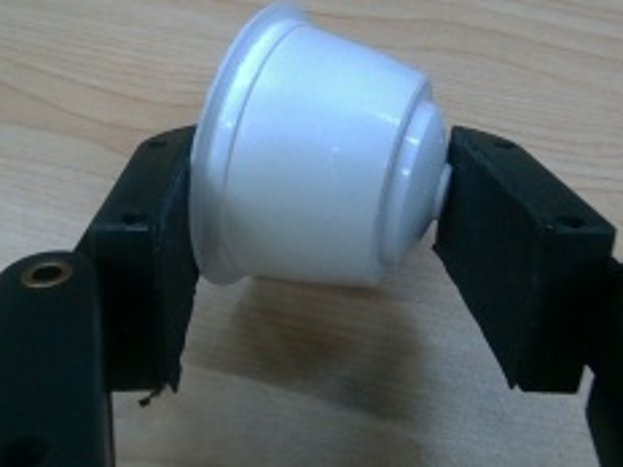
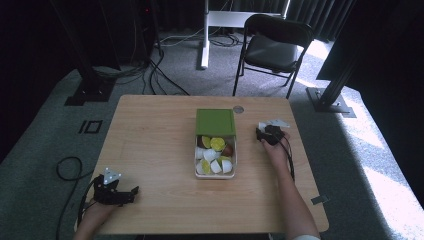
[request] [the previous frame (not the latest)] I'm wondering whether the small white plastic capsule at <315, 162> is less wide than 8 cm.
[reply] Yep.
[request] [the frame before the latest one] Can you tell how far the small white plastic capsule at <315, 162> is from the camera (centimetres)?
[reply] About 8.0 cm.
